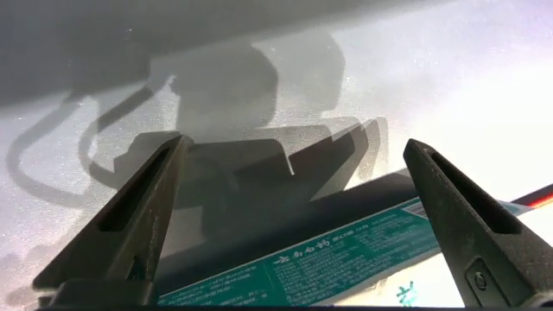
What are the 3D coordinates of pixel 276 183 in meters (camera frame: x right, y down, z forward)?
(-0.002, 0.012, 0.140)

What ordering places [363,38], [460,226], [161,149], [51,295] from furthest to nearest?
[363,38] > [161,149] > [460,226] > [51,295]

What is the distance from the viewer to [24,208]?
11.5 centimetres

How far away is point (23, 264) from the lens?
0.381 feet

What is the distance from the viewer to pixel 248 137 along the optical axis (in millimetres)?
133

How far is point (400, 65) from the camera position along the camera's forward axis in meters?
0.147

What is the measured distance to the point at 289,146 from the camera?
138 millimetres

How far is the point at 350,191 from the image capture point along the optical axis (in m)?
0.151

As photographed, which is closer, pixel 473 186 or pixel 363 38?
pixel 473 186

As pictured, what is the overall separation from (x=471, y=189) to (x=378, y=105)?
6.6cm

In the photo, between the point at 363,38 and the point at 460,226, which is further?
the point at 363,38

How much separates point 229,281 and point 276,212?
3.9 cm

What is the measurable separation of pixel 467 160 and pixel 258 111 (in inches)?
4.92

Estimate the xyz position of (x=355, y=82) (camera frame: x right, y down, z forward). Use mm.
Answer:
(38, -38, 142)

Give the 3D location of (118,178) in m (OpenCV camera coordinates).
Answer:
(-0.070, 0.009, 0.123)

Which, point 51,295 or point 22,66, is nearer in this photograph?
point 51,295

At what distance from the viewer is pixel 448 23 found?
0.152m

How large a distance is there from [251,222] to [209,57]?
0.080 m

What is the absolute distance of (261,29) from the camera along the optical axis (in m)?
0.128

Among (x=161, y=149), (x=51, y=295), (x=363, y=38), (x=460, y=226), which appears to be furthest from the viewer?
(x=363, y=38)

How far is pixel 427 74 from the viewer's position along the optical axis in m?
0.152

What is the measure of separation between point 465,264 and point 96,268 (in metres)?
0.103
